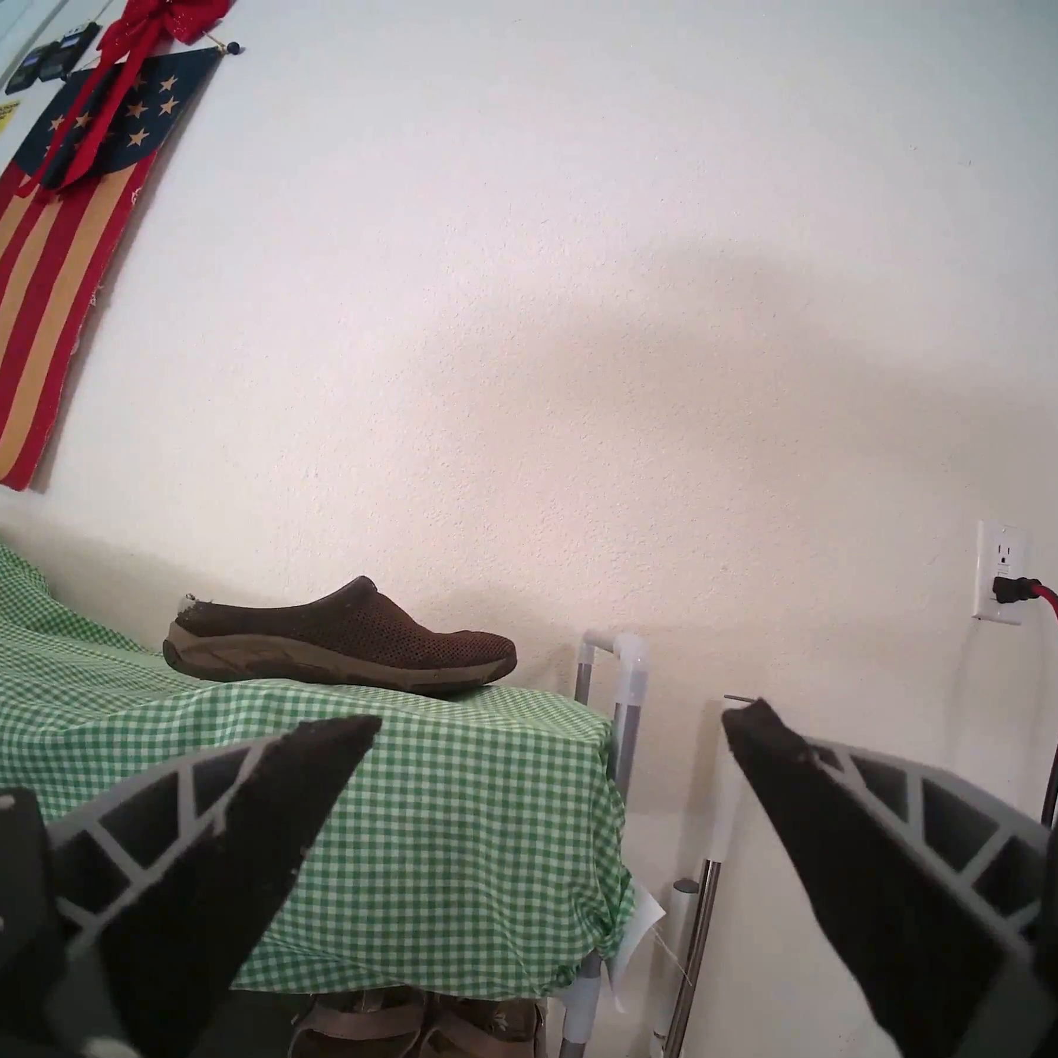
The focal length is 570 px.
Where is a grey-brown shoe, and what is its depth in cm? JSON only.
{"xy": [347, 636], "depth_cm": 39.9}
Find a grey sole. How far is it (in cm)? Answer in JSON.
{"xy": [227, 656], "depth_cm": 36.4}
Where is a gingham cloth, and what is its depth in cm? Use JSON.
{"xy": [463, 871], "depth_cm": 25.0}
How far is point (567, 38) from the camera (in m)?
0.69
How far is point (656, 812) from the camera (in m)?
0.57
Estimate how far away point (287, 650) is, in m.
0.38
